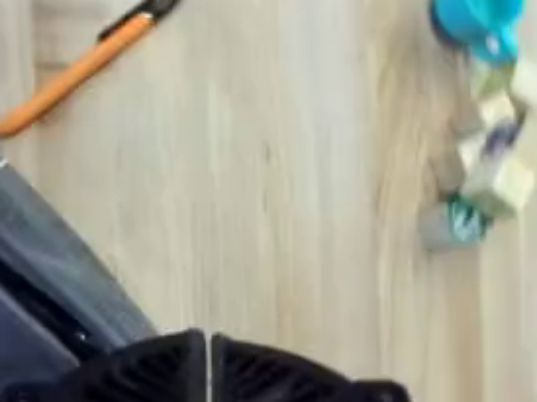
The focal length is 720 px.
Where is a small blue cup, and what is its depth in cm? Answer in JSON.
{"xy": [477, 2], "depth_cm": 51.4}
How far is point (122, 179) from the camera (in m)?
0.420
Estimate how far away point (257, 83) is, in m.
0.457
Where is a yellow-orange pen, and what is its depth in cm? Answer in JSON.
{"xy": [130, 28], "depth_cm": 41.6}
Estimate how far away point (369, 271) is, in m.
0.486
